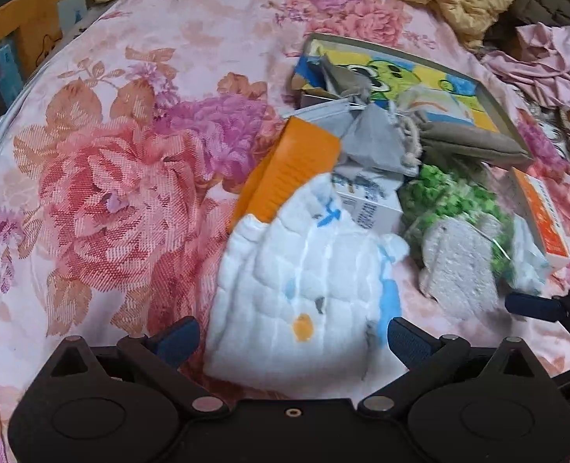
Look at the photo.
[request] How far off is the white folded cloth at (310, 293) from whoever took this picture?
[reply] It's roughly 16.3 cm from the lens.
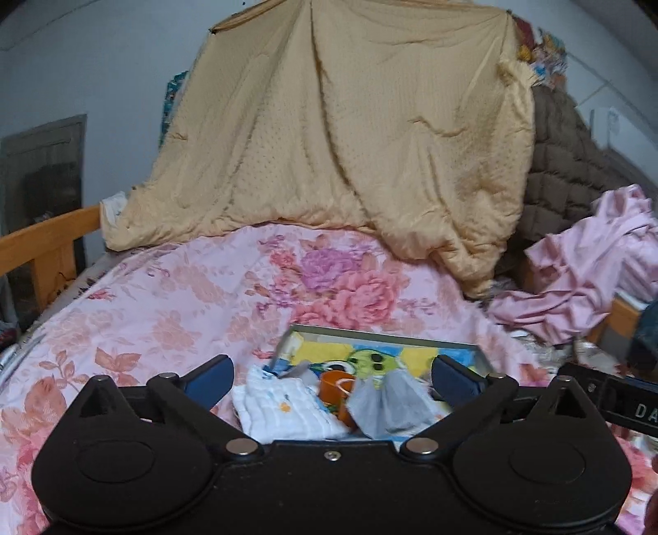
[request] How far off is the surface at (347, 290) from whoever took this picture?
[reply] It's roughly 66.4 cm from the lens.
